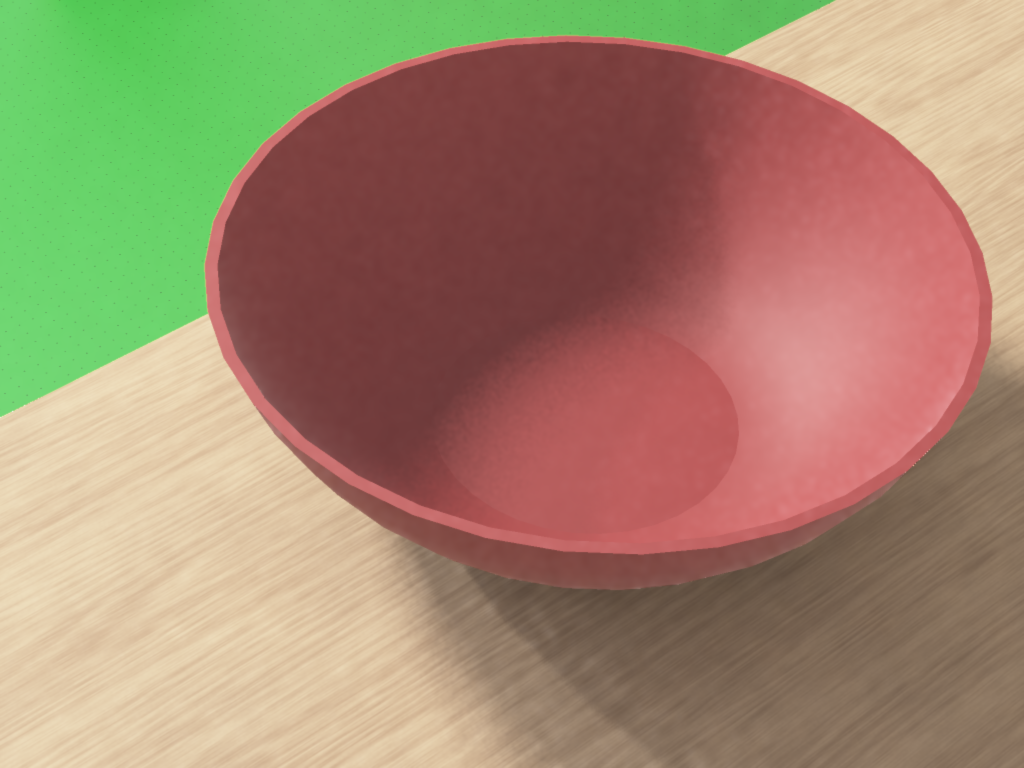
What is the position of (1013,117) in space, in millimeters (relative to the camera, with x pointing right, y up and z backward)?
(153, 81, -622)

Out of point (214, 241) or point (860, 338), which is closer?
point (214, 241)

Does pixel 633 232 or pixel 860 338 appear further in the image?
pixel 633 232

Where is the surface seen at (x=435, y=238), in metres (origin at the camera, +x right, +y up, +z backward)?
(-0.020, 0.039, -0.541)

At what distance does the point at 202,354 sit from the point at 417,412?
0.205ft

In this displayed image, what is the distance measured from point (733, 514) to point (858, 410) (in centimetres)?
4.1

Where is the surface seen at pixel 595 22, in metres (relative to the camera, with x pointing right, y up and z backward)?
(0.081, 0.351, -1.975)

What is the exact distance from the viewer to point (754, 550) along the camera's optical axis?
0.425 m

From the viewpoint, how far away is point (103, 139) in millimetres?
1815

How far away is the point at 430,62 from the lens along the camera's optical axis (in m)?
0.534

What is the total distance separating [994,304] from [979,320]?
3.74 inches

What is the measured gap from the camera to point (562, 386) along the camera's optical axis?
524 mm

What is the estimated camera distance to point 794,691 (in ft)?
1.511

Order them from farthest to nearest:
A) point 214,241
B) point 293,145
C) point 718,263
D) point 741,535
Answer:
1. point 718,263
2. point 293,145
3. point 214,241
4. point 741,535

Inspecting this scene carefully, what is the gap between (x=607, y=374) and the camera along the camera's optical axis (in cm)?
52.7

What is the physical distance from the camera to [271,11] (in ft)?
6.461

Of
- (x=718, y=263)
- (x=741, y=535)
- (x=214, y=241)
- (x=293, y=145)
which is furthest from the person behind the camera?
(x=718, y=263)

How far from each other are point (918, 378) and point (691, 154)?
10.0 centimetres

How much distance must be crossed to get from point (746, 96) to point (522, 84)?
0.060 metres

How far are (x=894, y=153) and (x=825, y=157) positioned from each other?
0.022 meters

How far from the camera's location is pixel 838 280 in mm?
524

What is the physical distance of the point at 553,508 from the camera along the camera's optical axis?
0.493m

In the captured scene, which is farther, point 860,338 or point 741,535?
point 860,338
